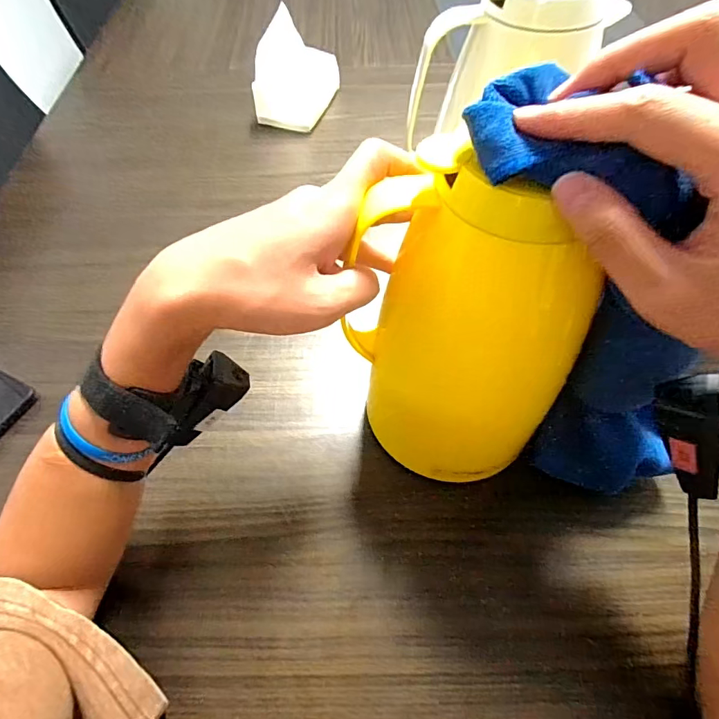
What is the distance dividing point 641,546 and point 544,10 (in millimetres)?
421

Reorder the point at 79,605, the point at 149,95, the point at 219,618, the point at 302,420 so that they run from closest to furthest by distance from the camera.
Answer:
the point at 79,605, the point at 219,618, the point at 302,420, the point at 149,95

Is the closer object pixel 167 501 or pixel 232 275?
pixel 232 275

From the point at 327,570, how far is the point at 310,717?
9.7 centimetres

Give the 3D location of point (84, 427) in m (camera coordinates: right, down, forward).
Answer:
(-0.158, 0.039, 0.250)

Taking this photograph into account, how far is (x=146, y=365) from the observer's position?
0.790 ft

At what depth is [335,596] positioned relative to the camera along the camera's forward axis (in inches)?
13.61

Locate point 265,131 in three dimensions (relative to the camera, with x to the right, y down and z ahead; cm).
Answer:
(-15.3, -36.0, 73.6)

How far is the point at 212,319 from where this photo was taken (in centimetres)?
23.2

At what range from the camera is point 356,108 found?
2.515 feet

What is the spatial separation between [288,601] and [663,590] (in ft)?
0.955

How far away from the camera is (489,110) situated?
0.209m

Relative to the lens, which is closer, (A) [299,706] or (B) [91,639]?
(B) [91,639]

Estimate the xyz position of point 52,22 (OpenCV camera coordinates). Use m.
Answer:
(-0.727, -0.789, 1.081)

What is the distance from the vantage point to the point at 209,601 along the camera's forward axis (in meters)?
0.338

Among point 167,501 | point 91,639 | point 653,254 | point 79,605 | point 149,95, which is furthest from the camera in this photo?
point 149,95

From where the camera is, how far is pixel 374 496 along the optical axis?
1.288 feet

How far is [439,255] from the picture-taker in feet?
0.867

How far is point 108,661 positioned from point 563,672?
1.014ft

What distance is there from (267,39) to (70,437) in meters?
0.678

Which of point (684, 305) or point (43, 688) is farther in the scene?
point (43, 688)

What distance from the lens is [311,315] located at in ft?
0.791

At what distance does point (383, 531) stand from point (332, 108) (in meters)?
0.681
